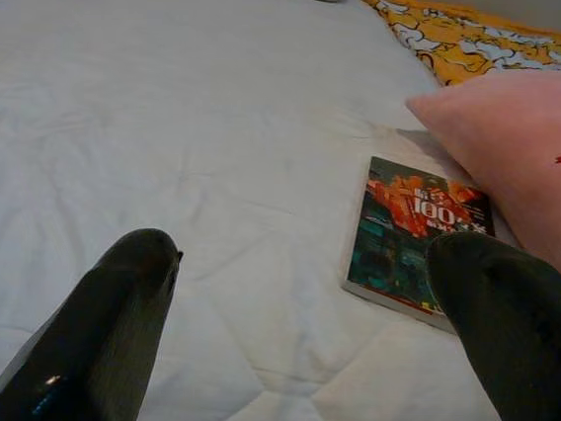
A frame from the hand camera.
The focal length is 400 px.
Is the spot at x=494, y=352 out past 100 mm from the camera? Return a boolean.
False
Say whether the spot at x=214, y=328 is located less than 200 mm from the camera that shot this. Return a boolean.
False
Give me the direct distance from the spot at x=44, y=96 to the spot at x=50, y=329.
483 mm.
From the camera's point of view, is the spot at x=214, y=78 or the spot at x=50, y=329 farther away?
The spot at x=214, y=78.
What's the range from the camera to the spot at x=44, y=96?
455 mm.
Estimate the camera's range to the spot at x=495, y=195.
427 mm.
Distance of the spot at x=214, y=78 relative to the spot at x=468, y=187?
373 mm.
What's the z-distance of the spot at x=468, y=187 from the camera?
460 mm.
